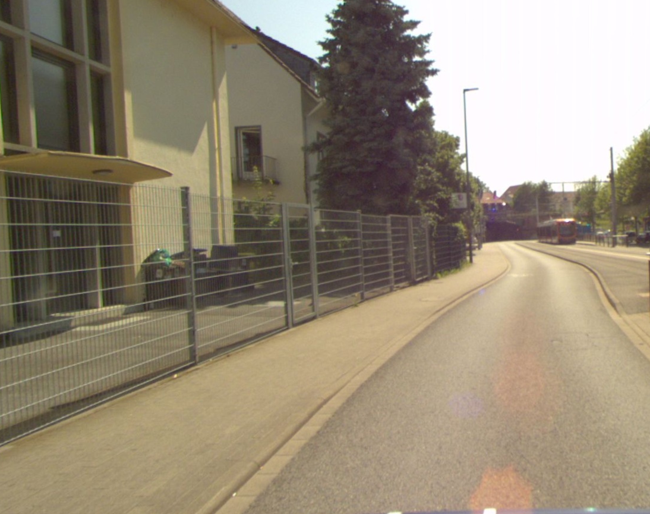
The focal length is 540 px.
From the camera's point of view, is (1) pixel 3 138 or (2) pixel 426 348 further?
(1) pixel 3 138

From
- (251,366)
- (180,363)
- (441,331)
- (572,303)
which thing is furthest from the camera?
(572,303)

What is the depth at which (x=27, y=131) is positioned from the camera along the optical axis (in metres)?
10.4

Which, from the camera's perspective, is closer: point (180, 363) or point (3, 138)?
point (180, 363)

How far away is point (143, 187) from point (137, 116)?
159 cm

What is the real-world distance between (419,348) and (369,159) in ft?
36.9

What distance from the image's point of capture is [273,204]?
2311 centimetres

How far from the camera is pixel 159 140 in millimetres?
13728

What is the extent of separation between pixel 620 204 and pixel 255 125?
48172 mm

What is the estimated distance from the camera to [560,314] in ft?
35.3

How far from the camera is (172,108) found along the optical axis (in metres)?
14.2

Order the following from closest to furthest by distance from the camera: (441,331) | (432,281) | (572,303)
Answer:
1. (441,331)
2. (572,303)
3. (432,281)

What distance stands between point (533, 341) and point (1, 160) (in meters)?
8.61

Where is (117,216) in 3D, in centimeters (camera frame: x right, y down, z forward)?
(-377, -82, 1237)

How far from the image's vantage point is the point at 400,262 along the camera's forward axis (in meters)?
18.4

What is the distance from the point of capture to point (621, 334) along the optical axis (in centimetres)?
817

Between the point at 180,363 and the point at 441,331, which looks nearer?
the point at 180,363

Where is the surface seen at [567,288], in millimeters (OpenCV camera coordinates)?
(7615, 1063, 15854)

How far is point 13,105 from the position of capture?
1038 cm

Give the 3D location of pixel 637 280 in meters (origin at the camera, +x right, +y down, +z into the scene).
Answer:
(10.15, 0.83, 15.79)

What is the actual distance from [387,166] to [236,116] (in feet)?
25.4

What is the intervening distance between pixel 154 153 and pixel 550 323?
9.38 metres

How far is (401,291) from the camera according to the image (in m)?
15.8
